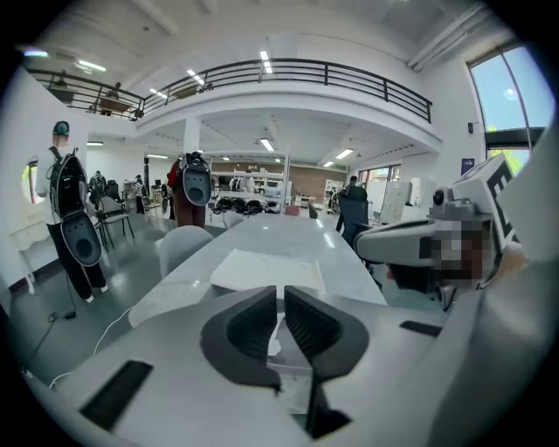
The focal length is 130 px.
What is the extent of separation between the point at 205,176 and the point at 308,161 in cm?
455.4

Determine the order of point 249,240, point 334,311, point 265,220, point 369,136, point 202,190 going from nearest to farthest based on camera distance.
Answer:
1. point 334,311
2. point 249,240
3. point 265,220
4. point 202,190
5. point 369,136

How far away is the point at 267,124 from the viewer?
274.8 cm

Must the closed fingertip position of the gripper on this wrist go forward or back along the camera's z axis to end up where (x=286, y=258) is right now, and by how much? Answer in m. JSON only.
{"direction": "forward", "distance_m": 0.255}

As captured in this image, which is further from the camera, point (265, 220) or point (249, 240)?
point (265, 220)

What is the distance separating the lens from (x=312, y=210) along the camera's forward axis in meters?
1.746

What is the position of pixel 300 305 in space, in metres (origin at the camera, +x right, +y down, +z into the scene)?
(0.014, 0.055, 0.079)

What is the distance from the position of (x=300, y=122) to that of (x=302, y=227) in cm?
300.1

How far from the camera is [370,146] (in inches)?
125.61

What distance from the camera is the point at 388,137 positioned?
7.890ft

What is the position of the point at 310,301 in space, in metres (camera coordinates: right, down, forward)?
(0.019, 0.048, 0.073)

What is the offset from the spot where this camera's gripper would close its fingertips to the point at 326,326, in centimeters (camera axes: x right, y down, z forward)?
(1.6, 0.0, -5.4)

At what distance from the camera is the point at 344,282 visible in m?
0.386

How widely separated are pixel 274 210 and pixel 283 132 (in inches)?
96.45

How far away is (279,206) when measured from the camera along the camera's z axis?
256.9cm

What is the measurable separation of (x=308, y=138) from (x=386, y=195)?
2.838 m

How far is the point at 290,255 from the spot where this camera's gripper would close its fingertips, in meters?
0.435

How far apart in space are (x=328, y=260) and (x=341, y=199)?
1175 mm

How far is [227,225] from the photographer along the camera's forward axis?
80.0 centimetres

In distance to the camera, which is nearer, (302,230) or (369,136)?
(302,230)

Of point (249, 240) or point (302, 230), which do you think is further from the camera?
point (302, 230)

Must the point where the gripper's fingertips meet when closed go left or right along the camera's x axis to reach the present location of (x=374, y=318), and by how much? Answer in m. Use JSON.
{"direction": "right", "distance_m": 0.037}

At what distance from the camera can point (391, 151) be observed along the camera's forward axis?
3.083 metres

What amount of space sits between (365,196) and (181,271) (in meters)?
1.896

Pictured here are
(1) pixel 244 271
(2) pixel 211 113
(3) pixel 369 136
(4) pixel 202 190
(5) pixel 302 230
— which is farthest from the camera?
(3) pixel 369 136

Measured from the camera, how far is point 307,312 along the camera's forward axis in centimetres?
7.2

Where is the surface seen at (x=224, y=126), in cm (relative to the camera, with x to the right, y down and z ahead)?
(-150.2, -266.1, 295.5)
